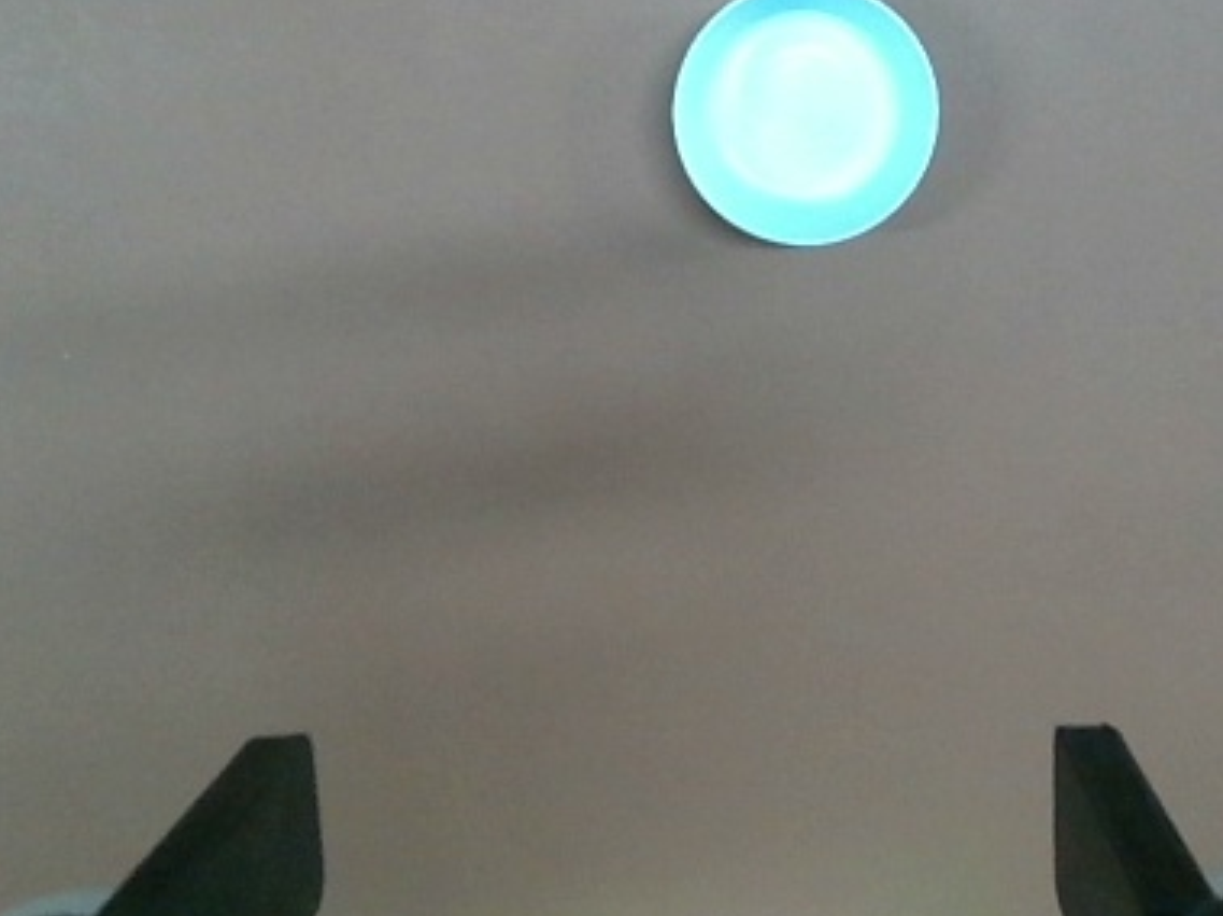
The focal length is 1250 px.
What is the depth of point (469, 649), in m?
0.657
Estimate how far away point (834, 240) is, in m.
0.579
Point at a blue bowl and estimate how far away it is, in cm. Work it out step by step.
Position in the image: (801, 114)
Endpoints: (672, 112), (940, 112)
Size in the image = 940 − 672 = 268 px
True size ≈ 12.4 cm
Distance = focal length × true size / size in the image = 1250 × 12.4 / 268 = 57.8 cm
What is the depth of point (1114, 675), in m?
0.661
